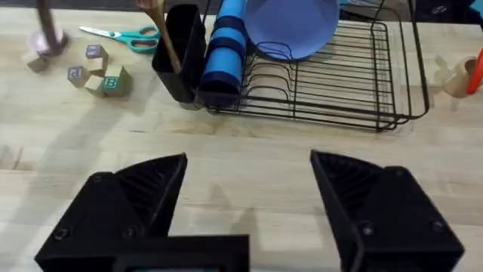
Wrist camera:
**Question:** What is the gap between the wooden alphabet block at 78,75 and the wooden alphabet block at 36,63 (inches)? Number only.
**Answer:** 3.0

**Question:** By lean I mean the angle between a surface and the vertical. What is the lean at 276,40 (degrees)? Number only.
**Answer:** 32

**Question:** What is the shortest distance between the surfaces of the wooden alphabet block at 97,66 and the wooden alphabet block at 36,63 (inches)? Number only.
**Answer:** 4.1

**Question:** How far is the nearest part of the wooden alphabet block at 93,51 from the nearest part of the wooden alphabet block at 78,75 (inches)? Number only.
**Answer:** 1.1

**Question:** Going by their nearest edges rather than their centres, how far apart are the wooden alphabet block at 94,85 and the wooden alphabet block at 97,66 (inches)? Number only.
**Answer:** 0.4

